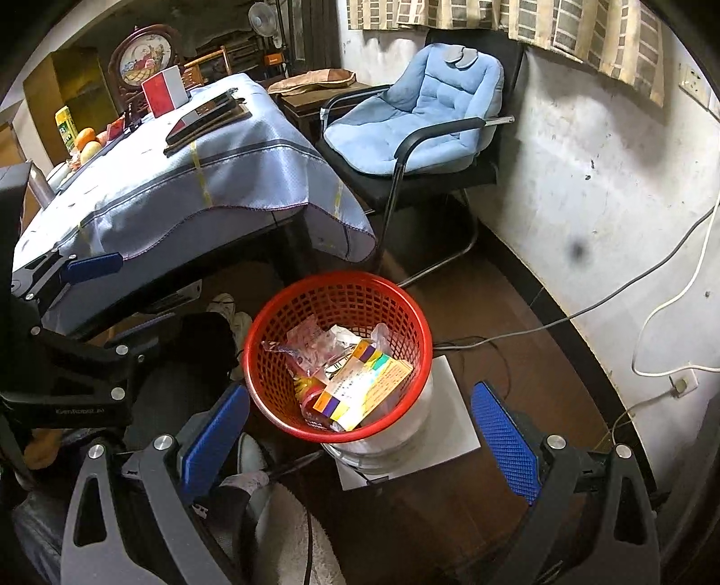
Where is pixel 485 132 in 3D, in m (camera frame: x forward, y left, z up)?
(0.581, -0.331, 0.469)

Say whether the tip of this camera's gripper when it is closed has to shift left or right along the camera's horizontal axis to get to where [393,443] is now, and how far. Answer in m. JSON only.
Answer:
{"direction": "right", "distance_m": 0.047}

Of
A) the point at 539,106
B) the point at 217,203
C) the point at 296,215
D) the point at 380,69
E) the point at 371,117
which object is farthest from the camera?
the point at 380,69

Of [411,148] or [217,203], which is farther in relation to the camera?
[411,148]

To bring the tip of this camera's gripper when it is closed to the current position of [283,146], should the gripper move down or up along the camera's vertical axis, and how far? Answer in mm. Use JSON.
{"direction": "up", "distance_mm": 180}

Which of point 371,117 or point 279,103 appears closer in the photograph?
point 371,117

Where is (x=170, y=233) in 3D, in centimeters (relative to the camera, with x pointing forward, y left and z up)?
(22.2, 19.2, 7.4)

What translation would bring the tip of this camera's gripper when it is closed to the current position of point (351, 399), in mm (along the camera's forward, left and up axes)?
(181, 13, -71)

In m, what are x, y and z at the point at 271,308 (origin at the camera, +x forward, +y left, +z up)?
(0.326, 0.111, -0.002)

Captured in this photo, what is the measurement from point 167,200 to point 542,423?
1021 millimetres

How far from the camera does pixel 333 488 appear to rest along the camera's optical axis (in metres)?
0.63

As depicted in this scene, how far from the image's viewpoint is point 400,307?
1.088ft

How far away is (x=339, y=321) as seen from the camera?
40.9 centimetres

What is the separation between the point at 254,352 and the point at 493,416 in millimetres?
273

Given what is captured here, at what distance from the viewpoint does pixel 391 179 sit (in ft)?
2.17

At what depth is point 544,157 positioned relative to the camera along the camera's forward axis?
596 mm

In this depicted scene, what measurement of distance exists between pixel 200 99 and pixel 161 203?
1.664 feet

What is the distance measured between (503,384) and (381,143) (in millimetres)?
847

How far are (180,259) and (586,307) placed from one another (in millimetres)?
1002

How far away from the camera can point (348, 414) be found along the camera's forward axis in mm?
301

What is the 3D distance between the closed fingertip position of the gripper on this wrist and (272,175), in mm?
199

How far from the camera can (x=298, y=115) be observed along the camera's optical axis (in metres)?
1.12

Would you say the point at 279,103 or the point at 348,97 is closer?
the point at 348,97

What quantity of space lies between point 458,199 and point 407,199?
52.8 cm

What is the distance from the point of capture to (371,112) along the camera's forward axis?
861mm

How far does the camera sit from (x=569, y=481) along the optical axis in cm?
4.6

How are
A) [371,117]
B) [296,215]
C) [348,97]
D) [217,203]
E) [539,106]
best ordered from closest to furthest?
[217,203] → [296,215] → [539,106] → [348,97] → [371,117]
